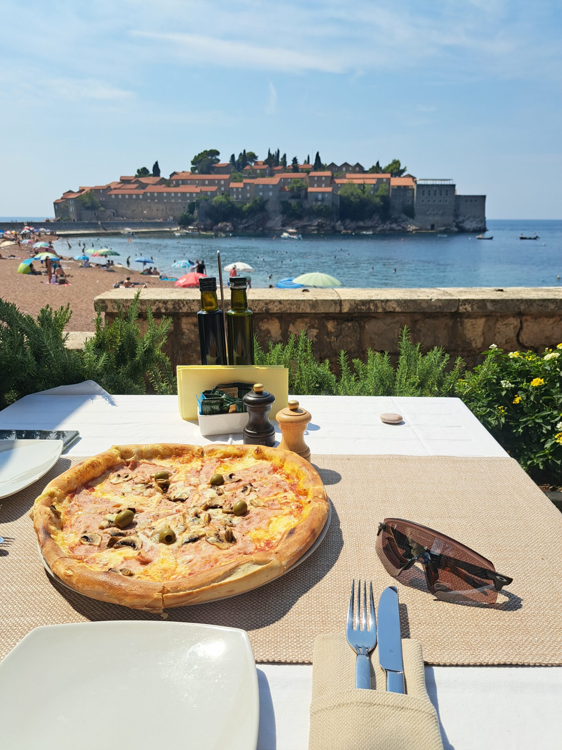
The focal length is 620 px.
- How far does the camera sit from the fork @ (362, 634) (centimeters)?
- 55.5cm
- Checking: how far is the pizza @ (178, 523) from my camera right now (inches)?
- 27.1in
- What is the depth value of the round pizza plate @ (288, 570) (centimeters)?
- 62.7cm
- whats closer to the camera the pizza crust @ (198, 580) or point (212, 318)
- the pizza crust @ (198, 580)
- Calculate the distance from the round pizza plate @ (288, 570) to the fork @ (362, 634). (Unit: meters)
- 0.102m
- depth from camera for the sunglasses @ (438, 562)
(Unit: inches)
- 24.7in
